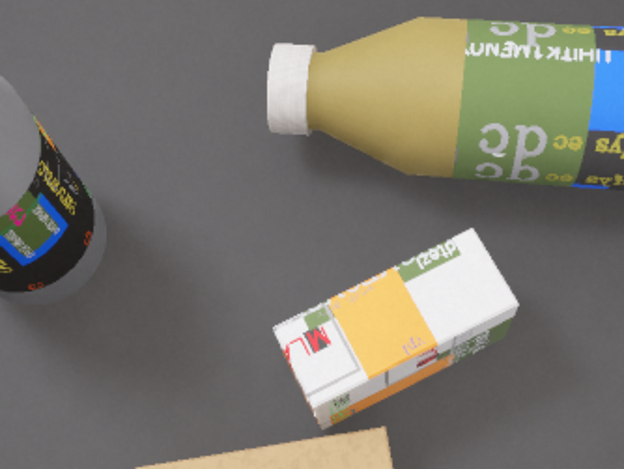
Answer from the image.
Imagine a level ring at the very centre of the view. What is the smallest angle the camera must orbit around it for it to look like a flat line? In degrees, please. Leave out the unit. 67
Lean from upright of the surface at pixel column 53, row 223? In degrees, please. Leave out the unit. 0
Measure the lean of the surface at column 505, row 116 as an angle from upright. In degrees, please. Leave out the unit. 51
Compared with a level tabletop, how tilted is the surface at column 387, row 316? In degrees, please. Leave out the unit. 0
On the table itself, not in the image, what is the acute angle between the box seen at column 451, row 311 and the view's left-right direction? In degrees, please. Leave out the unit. 26
